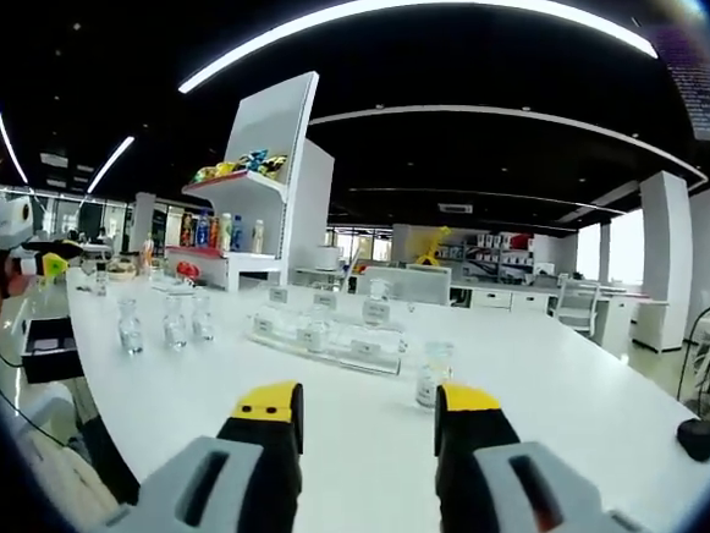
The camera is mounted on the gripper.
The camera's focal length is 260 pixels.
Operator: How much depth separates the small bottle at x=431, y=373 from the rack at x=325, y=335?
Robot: approx. 0.164m
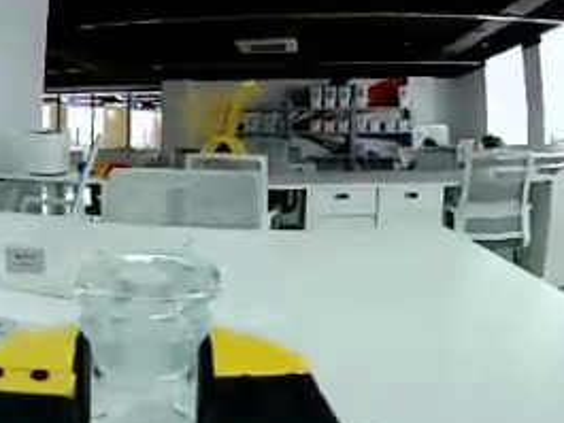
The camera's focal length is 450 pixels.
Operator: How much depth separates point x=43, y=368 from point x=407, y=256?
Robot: approx. 0.816m
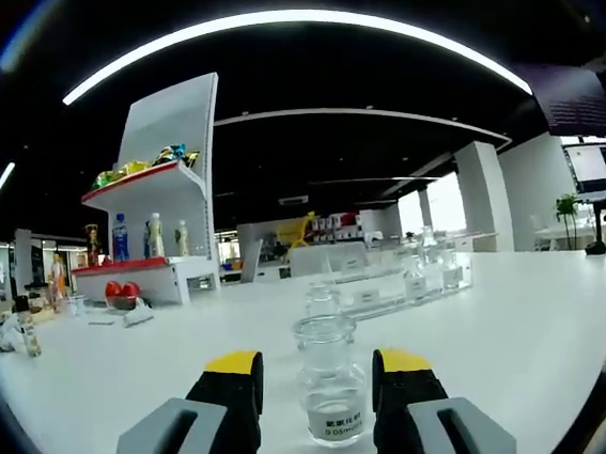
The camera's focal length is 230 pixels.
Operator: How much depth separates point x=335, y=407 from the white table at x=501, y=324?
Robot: approx. 0.090m
